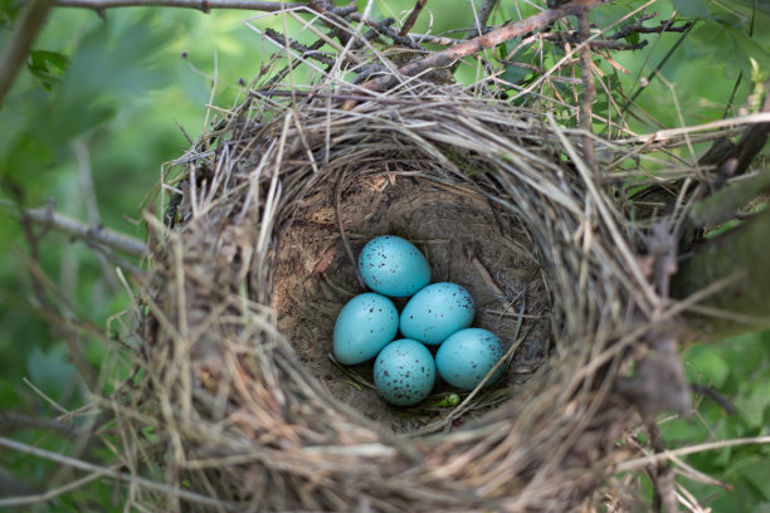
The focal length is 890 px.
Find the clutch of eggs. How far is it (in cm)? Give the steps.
Position in the image: (414, 326)
Opposite edges: (359, 255), (472, 389)
Apparent span = √((472 − 359)² + (389 − 255)²) = 175 px
True span ≈ 6.5 cm
Distance = focal length × true span ÷ apparent span = 890 × 6.5 ÷ 175 = 33.1 cm
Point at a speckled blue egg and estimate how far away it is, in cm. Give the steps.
Position in the image: (393, 267)
Opposite edges: (361, 253), (429, 282)
Apparent span = √((429 − 361)² + (282 − 253)²) = 74 px
True span ≈ 2.8 cm
Distance = focal length × true span ÷ apparent span = 890 × 2.8 ÷ 74 = 33.7 cm
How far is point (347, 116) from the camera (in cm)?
29.6
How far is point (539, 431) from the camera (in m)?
0.239
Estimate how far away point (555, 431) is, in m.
0.237
